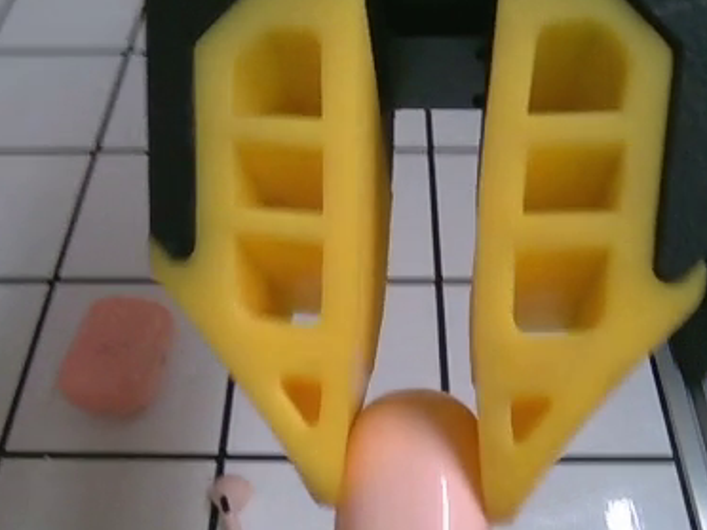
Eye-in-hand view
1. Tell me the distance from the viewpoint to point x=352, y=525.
8.6cm
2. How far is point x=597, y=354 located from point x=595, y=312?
0.6cm
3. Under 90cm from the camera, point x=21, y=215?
Yes
